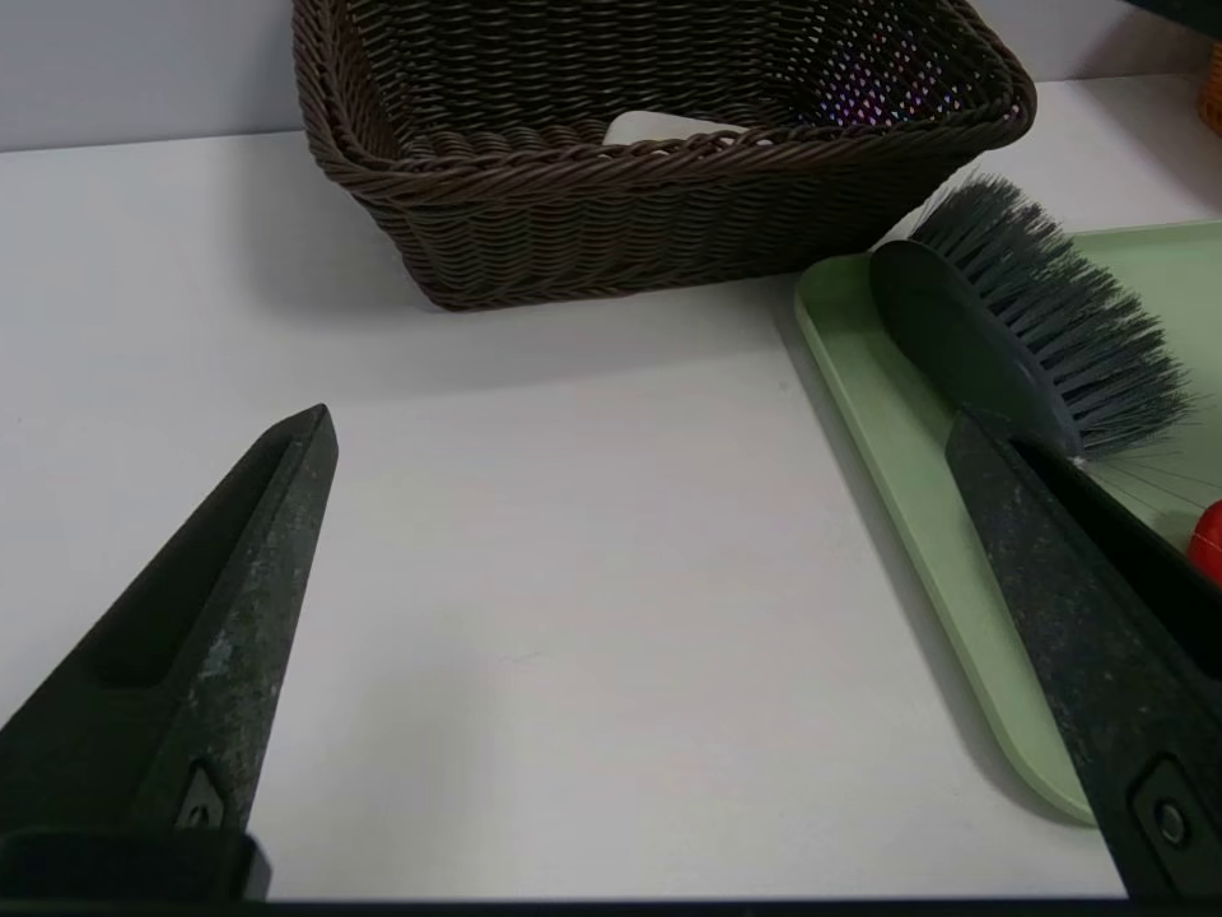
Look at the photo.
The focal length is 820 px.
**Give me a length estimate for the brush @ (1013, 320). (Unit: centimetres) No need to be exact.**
13 cm

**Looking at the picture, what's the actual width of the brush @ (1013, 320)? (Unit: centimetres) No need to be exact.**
8 cm

